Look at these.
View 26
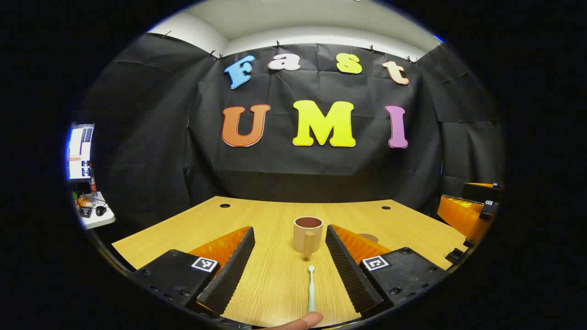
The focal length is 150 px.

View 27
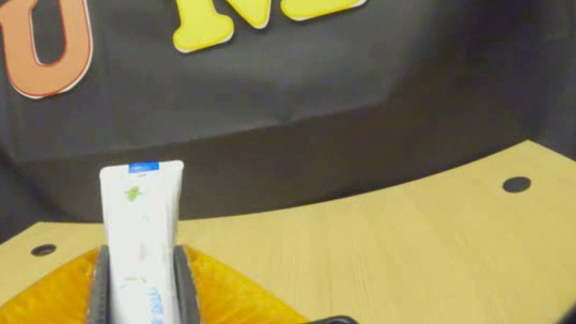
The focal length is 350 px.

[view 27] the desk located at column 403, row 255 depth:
420 mm.
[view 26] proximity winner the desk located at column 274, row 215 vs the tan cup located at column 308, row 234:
The tan cup.
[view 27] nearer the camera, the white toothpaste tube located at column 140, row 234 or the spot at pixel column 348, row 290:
The white toothpaste tube located at column 140, row 234.
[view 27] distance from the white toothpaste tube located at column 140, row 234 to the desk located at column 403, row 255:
381 mm.
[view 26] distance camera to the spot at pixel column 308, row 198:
758 mm.
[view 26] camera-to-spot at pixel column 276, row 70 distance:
769 mm.
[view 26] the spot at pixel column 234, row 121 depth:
765 mm.
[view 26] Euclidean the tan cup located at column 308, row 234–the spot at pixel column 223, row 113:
856 mm.
